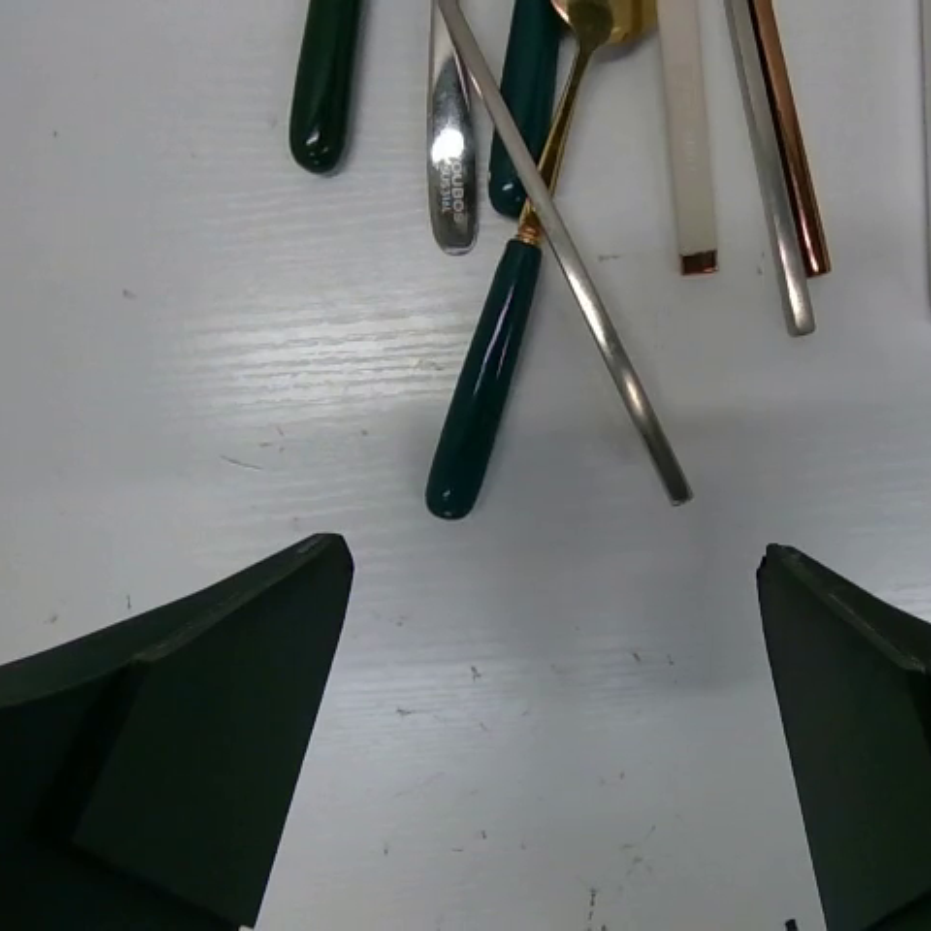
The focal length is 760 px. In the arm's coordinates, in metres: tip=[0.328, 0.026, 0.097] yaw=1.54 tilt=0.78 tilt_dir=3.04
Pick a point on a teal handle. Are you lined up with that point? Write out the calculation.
Teal handle: at (470, 431)
Going straight down, the gripper lands at: (541, 497)
Offset right in the image ~ -0.021 m
Offset up in the image ~ 0.021 m
Image right, in the arm's axes = (cos(yaw), sin(yaw)) = (cos(1.54), sin(1.54)) = (0.031, 1.000)
Image up, in the arm's axes = (-sin(yaw), cos(yaw)) = (-1.000, 0.031)
Move = offset right * image right + offset up * image up = -0.021 * (0.031, 1.000) + 0.021 * (-1.000, 0.031) = (-0.022, -0.020) m
Goal = tip + move = (0.328, 0.026) + (-0.022, -0.020) = (0.306, 0.006) m
Length of the move = sqrt((-0.022)**2 + (-0.020)**2) = 0.030 m
Lined up (within 0.02 m)? 0.030 >= 0.02, so no
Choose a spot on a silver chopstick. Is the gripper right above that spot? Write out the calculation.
Silver chopstick: at (561, 241)
Going straight down, the gripper lands at: (541, 497)
Offset right in the image ~ 0.005 m
Offset up in the image ~ 0.075 m
Image right, in the arm's axes = (cos(yaw), sin(yaw)) = (cos(1.54), sin(1.54)) = (0.031, 1.000)
Image up, in the arm's axes = (-sin(yaw), cos(yaw)) = (-1.000, 0.031)
Move = offset right * image right + offset up * image up = 0.005 * (0.031, 1.000) + 0.075 * (-1.000, 0.031) = (-0.075, 0.007) m
Goal = tip + move = (0.328, 0.026) + (-0.075, 0.007) = (0.253, 0.033) m
Length of the move = sqrt((-0.075)**2 + 0.007**2) = 0.075 m
Lined up (within 0.02 m)? 0.075 >= 0.02, so no
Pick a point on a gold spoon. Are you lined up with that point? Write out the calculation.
Gold spoon: at (509, 319)
Going straight down, the gripper lands at: (541, 497)
Offset right in the image ~ -0.010 m
Offset up in the image ~ 0.053 m
Image right, in the arm's axes = (cos(yaw), sin(yaw)) = (cos(1.54), sin(1.54)) = (0.031, 1.000)
Image up, in the arm's axes = (-sin(yaw), cos(yaw)) = (-1.000, 0.031)
Move = offset right * image right + offset up * image up = -0.010 * (0.031, 1.000) + 0.053 * (-1.000, 0.031) = (-0.053, -0.008) m
Goal = tip + move = (0.328, 0.026) + (-0.053, -0.008) = (0.275, 0.018) m
Length of the move = sqrt((-0.053)**2 + (-0.008)**2) = 0.054 m
Lined up (within 0.02 m)? 0.054 >= 0.02, so no
